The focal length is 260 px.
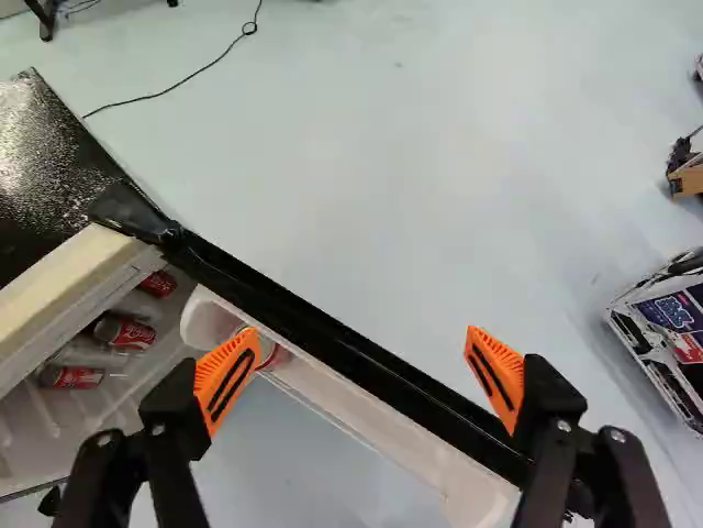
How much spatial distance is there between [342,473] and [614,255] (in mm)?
1515

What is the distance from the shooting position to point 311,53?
5.594 feet

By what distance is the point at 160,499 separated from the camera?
0.264ft

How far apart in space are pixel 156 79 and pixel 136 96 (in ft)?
0.55

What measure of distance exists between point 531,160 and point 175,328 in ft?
5.75

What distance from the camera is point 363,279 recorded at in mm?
1121

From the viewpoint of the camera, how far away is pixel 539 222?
127.5 cm

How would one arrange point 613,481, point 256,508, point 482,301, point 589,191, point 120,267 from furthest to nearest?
point 589,191, point 482,301, point 256,508, point 120,267, point 613,481

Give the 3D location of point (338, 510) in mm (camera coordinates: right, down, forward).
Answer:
(-72, 752, 828)

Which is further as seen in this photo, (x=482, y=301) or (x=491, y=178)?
(x=491, y=178)

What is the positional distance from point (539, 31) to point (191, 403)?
2984 mm

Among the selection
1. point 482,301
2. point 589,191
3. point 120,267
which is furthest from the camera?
point 589,191

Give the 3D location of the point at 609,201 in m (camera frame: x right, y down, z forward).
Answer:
(1.289, -0.382, 1.341)

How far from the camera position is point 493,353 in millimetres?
145

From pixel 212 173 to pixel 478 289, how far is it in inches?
54.58

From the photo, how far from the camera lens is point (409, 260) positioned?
3.822 feet

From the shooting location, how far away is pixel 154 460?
0.09 m

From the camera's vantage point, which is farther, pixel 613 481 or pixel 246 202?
pixel 246 202

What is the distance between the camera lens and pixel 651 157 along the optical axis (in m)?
1.48

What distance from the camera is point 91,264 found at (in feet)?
0.83

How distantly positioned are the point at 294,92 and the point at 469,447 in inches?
73.92

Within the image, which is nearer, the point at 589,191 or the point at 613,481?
the point at 613,481

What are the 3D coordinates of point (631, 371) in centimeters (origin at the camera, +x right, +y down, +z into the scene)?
(109.0, 38.8, 103.1)
